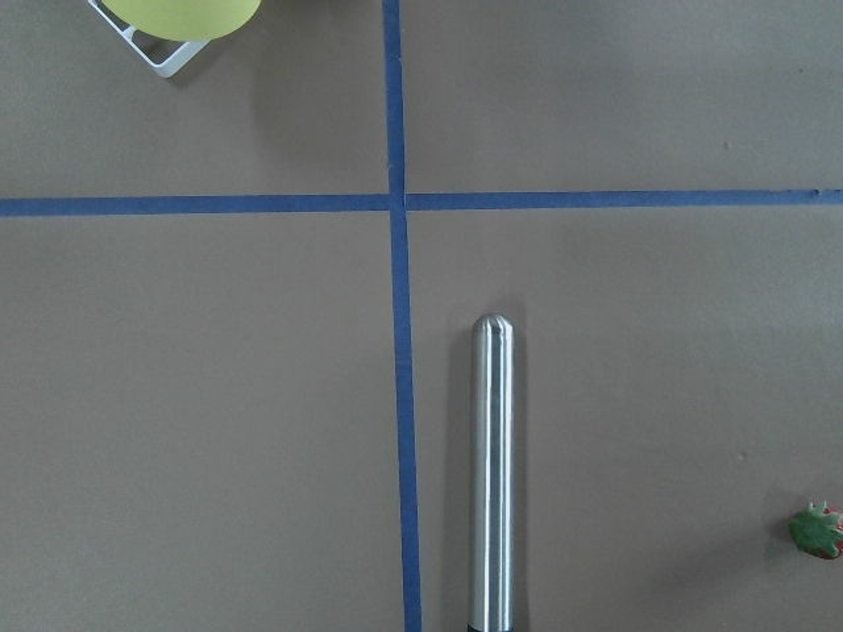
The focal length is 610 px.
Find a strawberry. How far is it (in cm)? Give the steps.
Pixel: (814, 527)
Endpoints: (815, 504), (815, 554)
Apparent span = 554 − 504 = 50 px
Actual span ≈ 2.9 cm
Depth = focal length × actual span ÷ apparent span = 610 × 2.9 ÷ 50 = 35.4 cm
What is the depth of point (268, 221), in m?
0.346
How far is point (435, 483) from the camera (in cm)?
35.3
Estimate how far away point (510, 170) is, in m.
0.362
